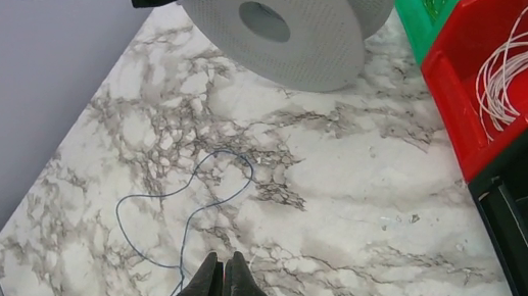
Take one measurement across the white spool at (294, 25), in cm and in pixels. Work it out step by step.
Real size ≈ 16.9 cm
Endpoints: (197, 25), (380, 25)
Size in pixels = 380 − 197 = 183 px
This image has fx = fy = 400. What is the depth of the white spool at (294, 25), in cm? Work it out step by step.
Depth = focal length × real size ÷ size in pixels = 400 × 16.9 ÷ 183 = 36.9 cm
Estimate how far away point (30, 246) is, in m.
0.67
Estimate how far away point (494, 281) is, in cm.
27.9
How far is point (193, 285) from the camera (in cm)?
10.8
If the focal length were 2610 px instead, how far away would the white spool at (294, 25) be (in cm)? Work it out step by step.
Depth = focal length × real size ÷ size in pixels = 2610 × 16.9 ÷ 183 = 241.0 cm
